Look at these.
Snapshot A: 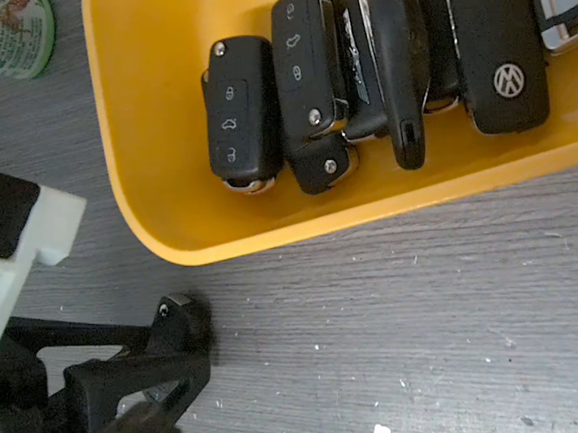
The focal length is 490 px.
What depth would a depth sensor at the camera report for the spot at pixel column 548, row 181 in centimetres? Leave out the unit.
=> 18.4
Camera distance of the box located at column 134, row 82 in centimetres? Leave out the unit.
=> 26.2
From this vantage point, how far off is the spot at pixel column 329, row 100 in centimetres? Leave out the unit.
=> 21.0
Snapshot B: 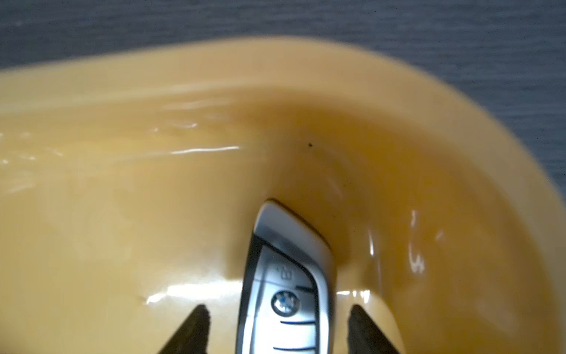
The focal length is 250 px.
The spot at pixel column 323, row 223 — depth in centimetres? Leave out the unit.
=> 10.0
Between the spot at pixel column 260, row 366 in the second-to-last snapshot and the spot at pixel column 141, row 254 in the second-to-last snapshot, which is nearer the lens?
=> spot at pixel column 260, row 366 in the second-to-last snapshot
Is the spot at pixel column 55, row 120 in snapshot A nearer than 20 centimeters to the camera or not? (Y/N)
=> N
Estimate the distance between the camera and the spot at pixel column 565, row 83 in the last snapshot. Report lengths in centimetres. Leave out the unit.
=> 8.4
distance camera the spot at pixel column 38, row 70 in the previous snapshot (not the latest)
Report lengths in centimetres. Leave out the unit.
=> 41.3
